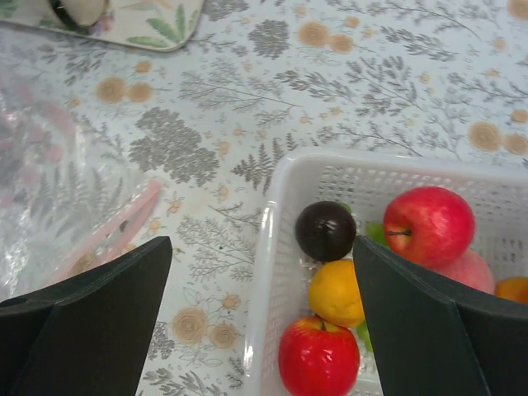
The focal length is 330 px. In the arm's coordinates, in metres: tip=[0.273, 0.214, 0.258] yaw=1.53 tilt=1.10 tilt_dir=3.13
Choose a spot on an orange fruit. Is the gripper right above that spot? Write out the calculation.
Orange fruit: pixel (512, 289)
Going straight down, the gripper lands at: (269, 258)
Gap right in the image ≈ 0.244 m
Gap up in the image ≈ -0.027 m
Image right, in the arm's axes = (cos(yaw), sin(yaw)) = (cos(1.53), sin(1.53)) = (0.041, 0.999)
Image up, in the arm's axes = (-sin(yaw), cos(yaw)) = (-0.999, 0.041)
Move = gap right × image right + gap up × image up = 0.244 × (0.041, 0.999) + (-0.027) × (-0.999, 0.041) = (0.037, 0.243) m
Target = tip + move = (0.273, 0.214) + (0.037, 0.243) = (0.310, 0.457) m
Distance to move = √(0.037² + 0.243²) = 0.246 m
Lined up (within 0.02 m)? 0.246 ≥ 0.02, so no
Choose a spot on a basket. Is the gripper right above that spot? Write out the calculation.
Basket: pixel (361, 179)
Going straight down, the gripper lands at: (269, 258)
Gap right in the image ≈ 0.090 m
Gap up in the image ≈ 0.080 m
Image right, in the arm's axes = (cos(yaw), sin(yaw)) = (cos(1.53), sin(1.53)) = (0.041, 0.999)
Image up, in the arm's axes = (-sin(yaw), cos(yaw)) = (-0.999, 0.041)
Move = gap right × image right + gap up × image up = 0.090 × (0.041, 0.999) + 0.080 × (-0.999, 0.041) = (-0.076, 0.093) m
Target = tip + move = (0.273, 0.214) + (-0.076, 0.093) = (0.197, 0.307) m
Distance to move = √((-0.076)² + 0.093²) = 0.120 m
Lined up (within 0.02 m)? 0.120 ≥ 0.02, so no
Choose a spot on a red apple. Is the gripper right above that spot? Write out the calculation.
Red apple: pixel (318, 350)
Going straight down, the gripper lands at: (269, 258)
Gap right in the image ≈ 0.043 m
Gap up in the image ≈ -0.080 m
Image right, in the arm's axes = (cos(yaw), sin(yaw)) = (cos(1.53), sin(1.53)) = (0.041, 0.999)
Image up, in the arm's axes = (-sin(yaw), cos(yaw)) = (-0.999, 0.041)
Move = gap right × image right + gap up × image up = 0.043 × (0.041, 0.999) + (-0.080) × (-0.999, 0.041) = (0.082, 0.040) m
Target = tip + move = (0.273, 0.214) + (0.082, 0.040) = (0.355, 0.254) m
Distance to move = √(0.082² + 0.040²) = 0.091 m
Lined up (within 0.02 m)? 0.091 ≥ 0.02, so no
